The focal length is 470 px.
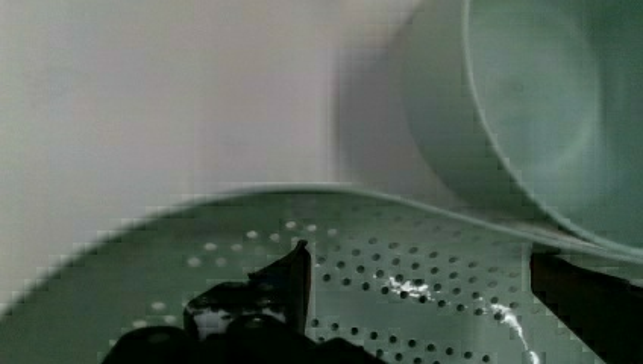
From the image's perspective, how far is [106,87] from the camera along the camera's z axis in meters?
0.218

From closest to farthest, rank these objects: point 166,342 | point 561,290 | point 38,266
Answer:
point 166,342 → point 561,290 → point 38,266

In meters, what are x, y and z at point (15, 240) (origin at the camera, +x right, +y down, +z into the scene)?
(-0.141, 0.029, 0.212)

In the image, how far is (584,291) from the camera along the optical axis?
141 millimetres

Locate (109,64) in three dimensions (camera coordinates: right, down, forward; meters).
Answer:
(-0.102, -0.052, 0.218)

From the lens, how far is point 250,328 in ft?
0.325

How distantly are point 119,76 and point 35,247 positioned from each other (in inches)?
3.40

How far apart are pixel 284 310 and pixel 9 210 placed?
0.169 m

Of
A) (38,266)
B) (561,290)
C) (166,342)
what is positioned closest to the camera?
(166,342)

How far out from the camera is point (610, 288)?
13.6 cm

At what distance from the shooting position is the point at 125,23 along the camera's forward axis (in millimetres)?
220

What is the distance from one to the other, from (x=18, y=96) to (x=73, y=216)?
0.060m

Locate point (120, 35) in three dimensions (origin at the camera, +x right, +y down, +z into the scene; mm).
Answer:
(-97, -65, 219)

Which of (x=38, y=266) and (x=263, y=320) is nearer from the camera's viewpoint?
(x=263, y=320)

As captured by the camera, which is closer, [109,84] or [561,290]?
[561,290]

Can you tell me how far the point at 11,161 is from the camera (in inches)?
8.38

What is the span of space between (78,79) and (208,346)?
169mm

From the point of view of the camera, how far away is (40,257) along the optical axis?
8.36 inches

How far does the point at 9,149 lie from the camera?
0.699 ft

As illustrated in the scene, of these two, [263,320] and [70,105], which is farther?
[70,105]

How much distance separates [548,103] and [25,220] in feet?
0.905

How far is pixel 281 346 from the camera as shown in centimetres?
9.2

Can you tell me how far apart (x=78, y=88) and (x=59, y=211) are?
0.057 m
